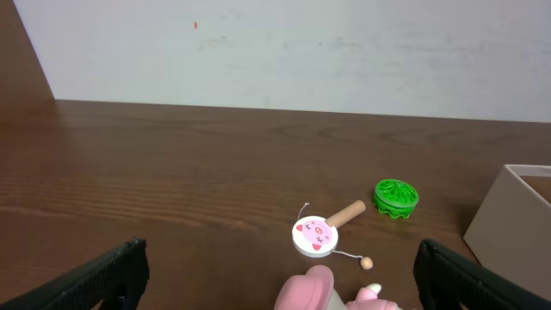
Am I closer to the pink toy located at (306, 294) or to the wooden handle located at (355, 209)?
The pink toy
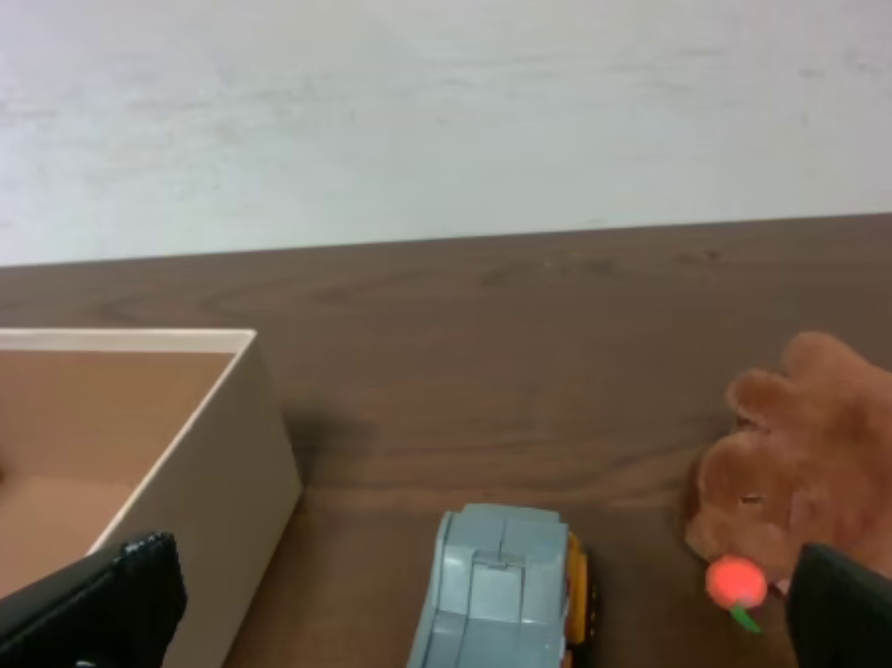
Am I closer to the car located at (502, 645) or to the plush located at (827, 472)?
The car
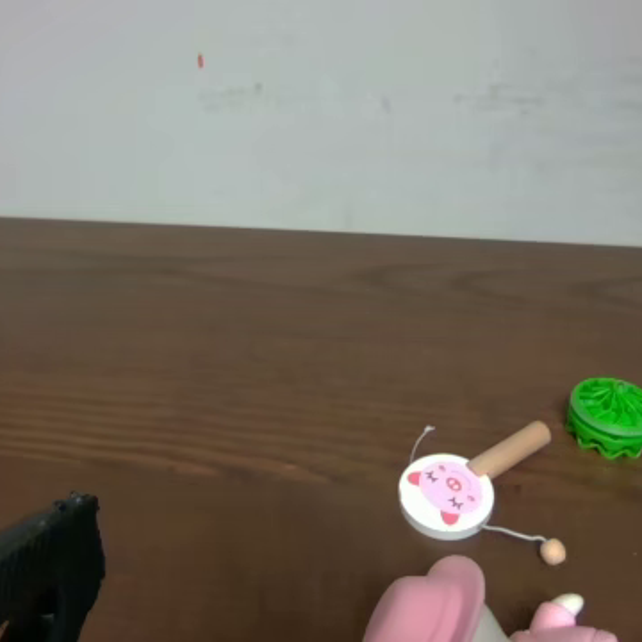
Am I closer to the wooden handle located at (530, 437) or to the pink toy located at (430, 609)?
The pink toy
